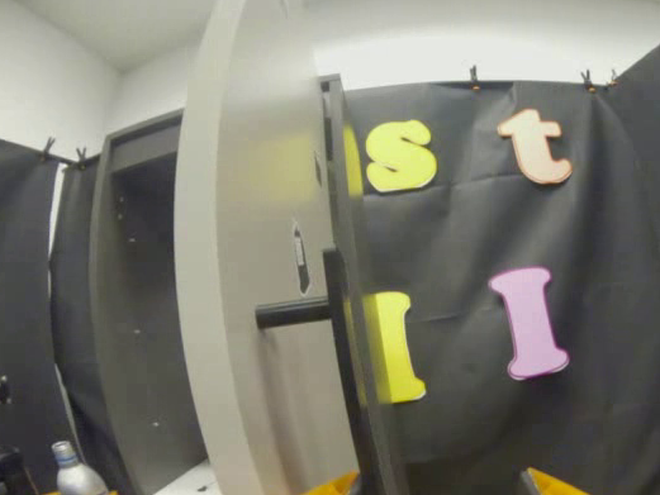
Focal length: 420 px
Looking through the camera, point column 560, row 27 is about 1.281 metres away.
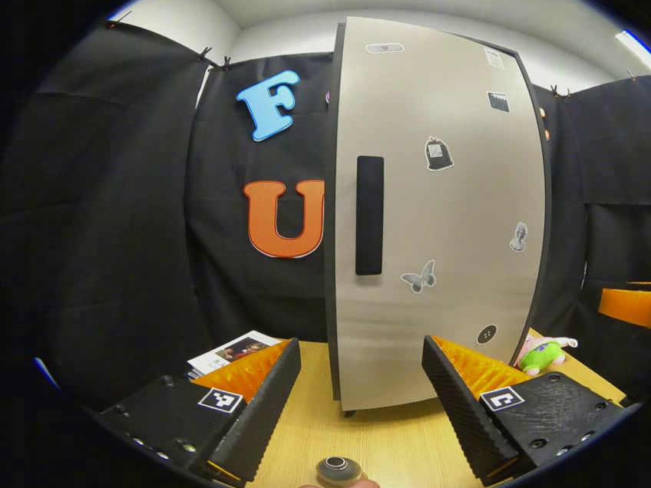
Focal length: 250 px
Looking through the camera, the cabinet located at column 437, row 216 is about 0.305 metres away.
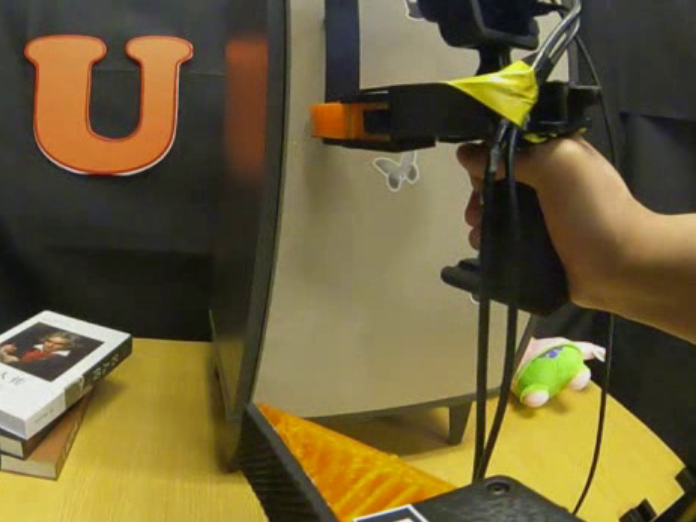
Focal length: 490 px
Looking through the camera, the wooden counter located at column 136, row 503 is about 0.457 metres away.
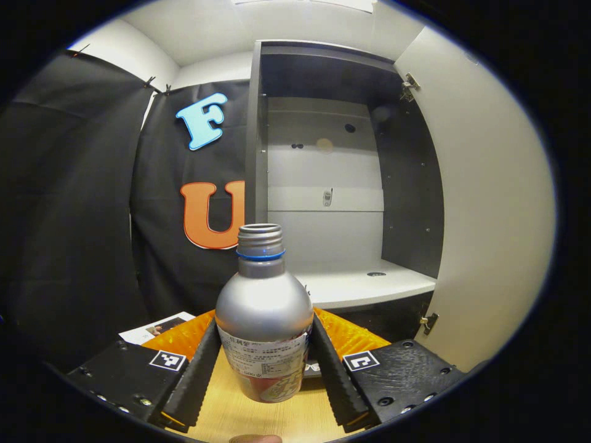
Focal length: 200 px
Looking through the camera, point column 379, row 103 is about 0.471 metres away.
